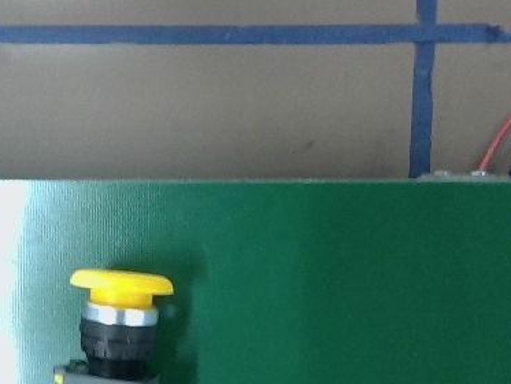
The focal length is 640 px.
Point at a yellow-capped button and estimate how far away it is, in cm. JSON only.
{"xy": [119, 288], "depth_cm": 24.5}
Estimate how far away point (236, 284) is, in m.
0.26
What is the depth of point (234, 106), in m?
0.33
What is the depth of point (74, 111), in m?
0.34
